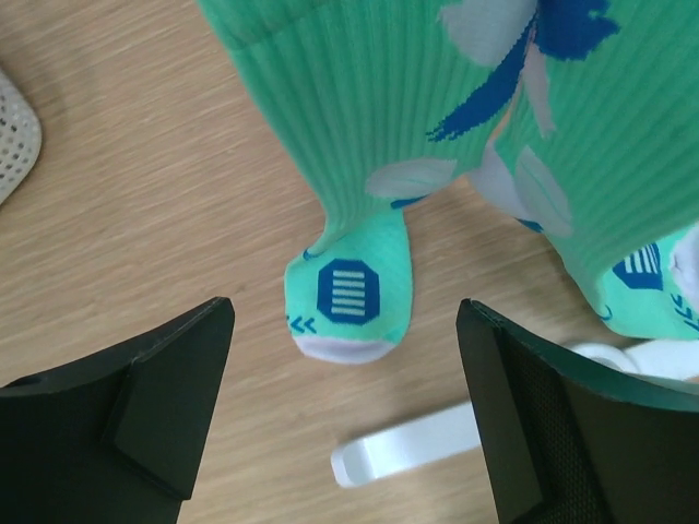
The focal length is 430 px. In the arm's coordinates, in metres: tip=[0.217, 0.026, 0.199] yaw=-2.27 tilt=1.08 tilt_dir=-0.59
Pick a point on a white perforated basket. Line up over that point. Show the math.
White perforated basket: at (20, 130)
Going straight down, the gripper lands at: (394, 331)
Offset right in the picture ≈ -0.338 m
Offset up in the picture ≈ 0.181 m
Picture right, in the arm's axes = (cos(yaw), sin(yaw)) = (cos(-2.27), sin(-2.27)) = (-0.644, -0.765)
Picture up, in the arm's axes = (-sin(yaw), cos(yaw)) = (0.765, -0.644)
Move = offset right × picture right + offset up × picture up = -0.338 × (-0.644, -0.765) + 0.181 × (0.765, -0.644) = (0.356, 0.142) m
Target = tip + move = (0.217, 0.026) + (0.356, 0.142) = (0.573, 0.168) m
Distance to move = √(0.356² + 0.142²) = 0.383 m
Lined up already (within 0.02 m)? 0.383 ≥ 0.02, so no
